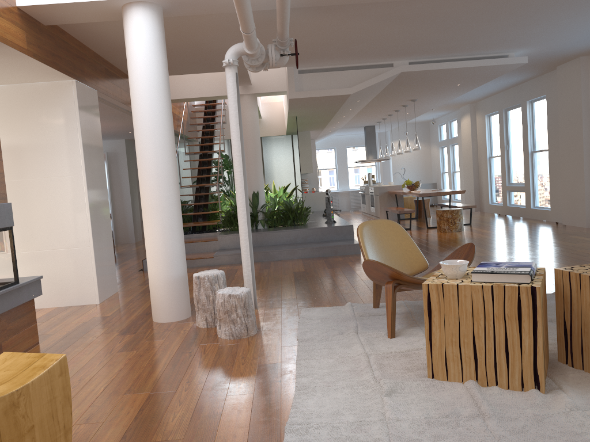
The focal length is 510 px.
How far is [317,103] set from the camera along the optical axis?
25.6 ft

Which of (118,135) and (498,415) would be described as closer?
(498,415)

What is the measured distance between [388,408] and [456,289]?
677 mm

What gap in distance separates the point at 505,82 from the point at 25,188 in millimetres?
8634

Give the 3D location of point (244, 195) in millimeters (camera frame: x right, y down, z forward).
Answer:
(-439, -221, 4395)

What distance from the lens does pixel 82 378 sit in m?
3.10

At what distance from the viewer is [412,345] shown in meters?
3.24

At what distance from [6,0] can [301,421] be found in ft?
12.2

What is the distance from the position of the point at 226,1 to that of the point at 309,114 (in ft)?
16.1

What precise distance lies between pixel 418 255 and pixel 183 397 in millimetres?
2143

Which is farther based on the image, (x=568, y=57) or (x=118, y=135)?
(x=118, y=135)

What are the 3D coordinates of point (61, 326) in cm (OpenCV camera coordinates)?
(-202, 92, 442)

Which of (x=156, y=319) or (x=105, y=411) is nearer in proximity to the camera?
(x=105, y=411)

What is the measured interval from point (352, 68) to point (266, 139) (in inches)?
218

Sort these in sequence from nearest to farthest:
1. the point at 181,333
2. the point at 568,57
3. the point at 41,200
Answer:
the point at 181,333 → the point at 41,200 → the point at 568,57

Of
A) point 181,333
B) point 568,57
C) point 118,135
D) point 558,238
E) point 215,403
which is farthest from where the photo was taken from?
point 118,135

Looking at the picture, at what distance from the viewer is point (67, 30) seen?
193 inches

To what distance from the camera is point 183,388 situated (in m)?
2.83

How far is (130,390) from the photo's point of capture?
2854 mm

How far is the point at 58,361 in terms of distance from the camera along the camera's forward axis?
7.02ft

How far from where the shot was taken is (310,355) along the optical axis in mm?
3173

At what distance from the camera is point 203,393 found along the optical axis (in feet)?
8.97

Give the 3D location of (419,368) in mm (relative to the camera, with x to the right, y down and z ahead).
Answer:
(689, 821, 2837)
